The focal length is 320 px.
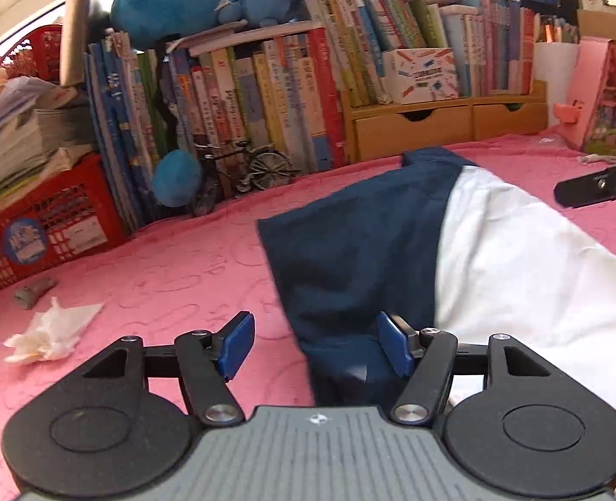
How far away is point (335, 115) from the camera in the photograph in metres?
0.454

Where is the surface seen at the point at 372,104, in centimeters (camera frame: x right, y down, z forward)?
(11.1, -25.3, 51.4)

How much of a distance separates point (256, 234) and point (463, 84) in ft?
1.568

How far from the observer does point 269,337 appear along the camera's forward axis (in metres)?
0.219

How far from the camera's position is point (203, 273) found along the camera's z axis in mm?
305

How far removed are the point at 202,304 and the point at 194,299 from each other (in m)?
0.012

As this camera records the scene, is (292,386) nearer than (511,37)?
Yes

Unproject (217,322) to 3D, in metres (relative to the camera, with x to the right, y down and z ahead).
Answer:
(-0.071, 0.056, 0.241)

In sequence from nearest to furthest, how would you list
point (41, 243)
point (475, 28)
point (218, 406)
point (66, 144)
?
1. point (218, 406)
2. point (66, 144)
3. point (41, 243)
4. point (475, 28)

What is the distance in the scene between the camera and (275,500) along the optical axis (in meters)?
0.039

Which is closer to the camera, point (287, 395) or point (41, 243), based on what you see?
point (287, 395)

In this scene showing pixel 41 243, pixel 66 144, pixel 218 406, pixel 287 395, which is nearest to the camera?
pixel 218 406

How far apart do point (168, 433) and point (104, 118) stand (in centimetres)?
44.1

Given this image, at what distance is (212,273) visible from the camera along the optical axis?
11.91 inches

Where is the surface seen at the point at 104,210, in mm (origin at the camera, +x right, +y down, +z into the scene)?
(-287, -54, 385)

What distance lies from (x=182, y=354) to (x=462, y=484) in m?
0.077

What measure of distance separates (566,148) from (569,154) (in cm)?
1.9

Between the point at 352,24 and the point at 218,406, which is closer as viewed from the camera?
the point at 218,406

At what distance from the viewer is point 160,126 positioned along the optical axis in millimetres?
387

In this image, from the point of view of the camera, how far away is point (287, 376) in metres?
0.188

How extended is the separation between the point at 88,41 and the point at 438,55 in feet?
1.782

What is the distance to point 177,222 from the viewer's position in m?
0.419

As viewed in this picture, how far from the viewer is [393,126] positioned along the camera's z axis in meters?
0.473
